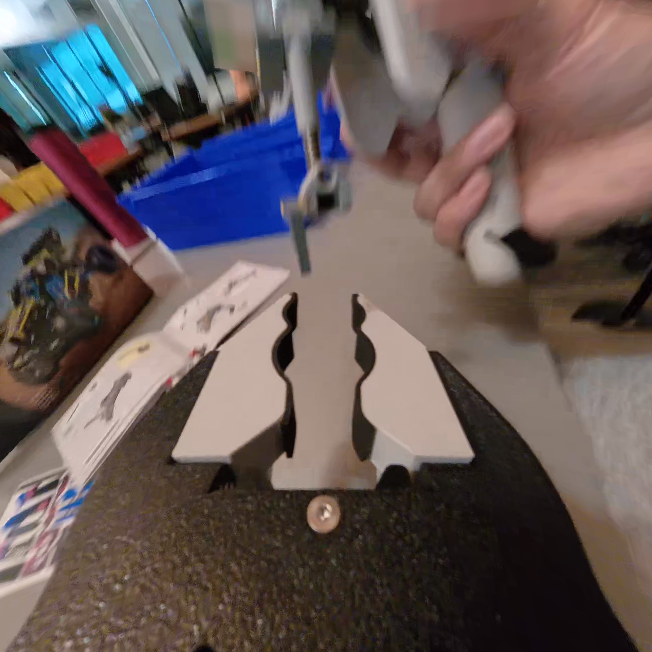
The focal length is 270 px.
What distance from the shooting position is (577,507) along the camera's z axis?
0.127 metres

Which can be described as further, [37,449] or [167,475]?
[37,449]

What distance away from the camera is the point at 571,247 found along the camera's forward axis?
1.172 metres

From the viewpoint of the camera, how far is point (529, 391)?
0.545ft

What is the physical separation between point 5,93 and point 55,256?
7.648 meters

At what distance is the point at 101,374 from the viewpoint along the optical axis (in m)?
0.283

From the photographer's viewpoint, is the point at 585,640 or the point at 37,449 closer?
the point at 585,640

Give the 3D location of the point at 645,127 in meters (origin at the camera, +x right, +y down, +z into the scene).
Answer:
(0.125, -0.078, 0.107)

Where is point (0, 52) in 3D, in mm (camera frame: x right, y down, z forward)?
(-5326, -4482, 4476)

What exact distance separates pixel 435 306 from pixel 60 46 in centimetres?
823.6

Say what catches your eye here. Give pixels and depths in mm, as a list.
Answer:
- counter [405, 268]: 276 mm

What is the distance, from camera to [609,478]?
0.181 m

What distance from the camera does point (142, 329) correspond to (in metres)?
0.345

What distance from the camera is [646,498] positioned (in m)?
0.165

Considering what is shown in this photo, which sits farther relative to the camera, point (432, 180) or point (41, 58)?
point (41, 58)

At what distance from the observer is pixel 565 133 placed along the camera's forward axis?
0.377 feet

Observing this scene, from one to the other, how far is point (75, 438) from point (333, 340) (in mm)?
247

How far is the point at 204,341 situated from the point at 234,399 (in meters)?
0.230
